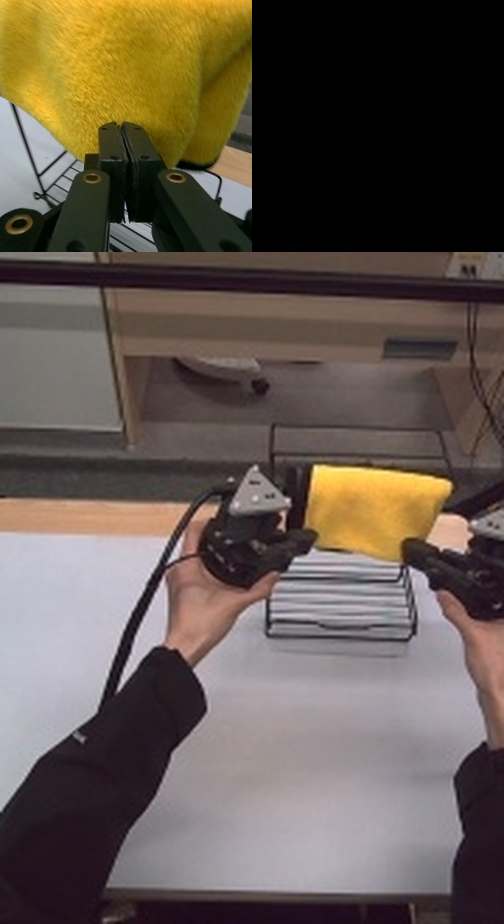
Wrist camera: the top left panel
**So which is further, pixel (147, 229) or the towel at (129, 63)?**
Pixel (147, 229) lies farther out.

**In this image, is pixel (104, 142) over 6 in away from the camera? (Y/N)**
N

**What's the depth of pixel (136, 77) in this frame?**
Approximately 12.8 cm.

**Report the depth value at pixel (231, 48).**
Roughly 11.5 cm from the viewpoint.

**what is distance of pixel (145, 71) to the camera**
Estimated at 12.6 cm.

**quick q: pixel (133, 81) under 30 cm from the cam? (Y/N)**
Y

